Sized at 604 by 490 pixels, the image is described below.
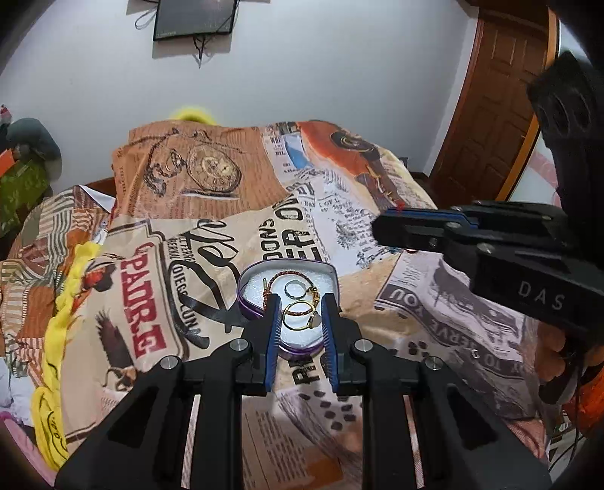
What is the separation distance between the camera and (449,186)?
1771mm

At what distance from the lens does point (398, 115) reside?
4.908 ft

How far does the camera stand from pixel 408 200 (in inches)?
19.90

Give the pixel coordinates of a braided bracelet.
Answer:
[272,281]

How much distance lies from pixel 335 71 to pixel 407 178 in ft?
3.28

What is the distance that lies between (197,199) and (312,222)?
22.7 centimetres

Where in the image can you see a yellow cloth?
[56,339]

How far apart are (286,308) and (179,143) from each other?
0.42 m

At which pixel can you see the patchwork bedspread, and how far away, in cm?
(188,181), 40.1 cm

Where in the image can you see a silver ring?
(293, 289)

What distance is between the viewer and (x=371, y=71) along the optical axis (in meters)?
1.18

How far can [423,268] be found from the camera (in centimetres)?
25.7

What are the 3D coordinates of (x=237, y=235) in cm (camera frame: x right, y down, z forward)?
(-9.2, -1.0, 31.9)

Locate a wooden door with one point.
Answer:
(495,94)

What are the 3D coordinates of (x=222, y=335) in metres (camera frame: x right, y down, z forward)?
(-0.076, 0.088, 0.199)

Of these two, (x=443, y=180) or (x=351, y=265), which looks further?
(x=443, y=180)

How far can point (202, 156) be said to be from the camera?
0.44 metres

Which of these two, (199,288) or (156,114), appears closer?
(199,288)

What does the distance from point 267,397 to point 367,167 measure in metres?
0.57

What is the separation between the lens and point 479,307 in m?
0.24

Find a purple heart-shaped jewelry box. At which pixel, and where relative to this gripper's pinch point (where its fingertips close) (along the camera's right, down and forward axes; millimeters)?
[248, 297], offset (-49, 15, 75)

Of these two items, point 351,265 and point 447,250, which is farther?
point 351,265

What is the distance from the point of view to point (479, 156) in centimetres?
139.9
